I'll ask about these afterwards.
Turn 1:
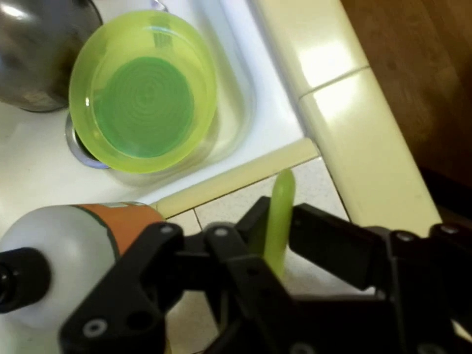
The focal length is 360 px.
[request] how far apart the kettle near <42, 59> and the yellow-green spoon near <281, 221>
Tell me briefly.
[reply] 40.5 cm or so.
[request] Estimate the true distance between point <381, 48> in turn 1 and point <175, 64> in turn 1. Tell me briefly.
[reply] About 90.4 cm, straight-line.
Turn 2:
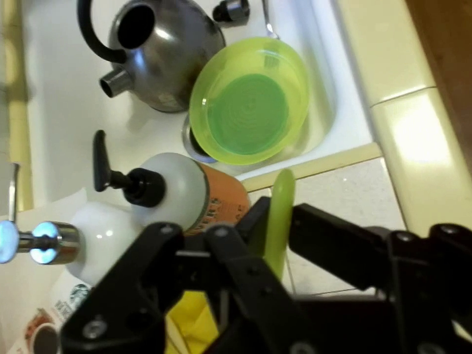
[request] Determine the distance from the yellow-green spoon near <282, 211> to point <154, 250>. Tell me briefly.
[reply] roughly 5.9 cm
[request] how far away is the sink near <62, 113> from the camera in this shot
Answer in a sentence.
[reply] It's about 58.3 cm away.
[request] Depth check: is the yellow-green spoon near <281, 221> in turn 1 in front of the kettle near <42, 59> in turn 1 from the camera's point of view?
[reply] yes
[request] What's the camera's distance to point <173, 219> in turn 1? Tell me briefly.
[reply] About 29.3 cm from the camera.
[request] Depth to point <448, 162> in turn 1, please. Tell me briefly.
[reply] About 109.1 cm from the camera.
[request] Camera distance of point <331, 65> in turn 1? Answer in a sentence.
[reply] I'd estimate 27.0 cm.
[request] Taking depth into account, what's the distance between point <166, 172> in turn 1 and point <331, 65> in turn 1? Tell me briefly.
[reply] ~25.9 cm
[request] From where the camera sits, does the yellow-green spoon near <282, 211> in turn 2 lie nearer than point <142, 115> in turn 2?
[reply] yes
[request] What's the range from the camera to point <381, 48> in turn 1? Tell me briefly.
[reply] Close to 112.5 cm.
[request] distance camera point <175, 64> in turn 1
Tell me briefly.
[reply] Maybe 42.4 cm.
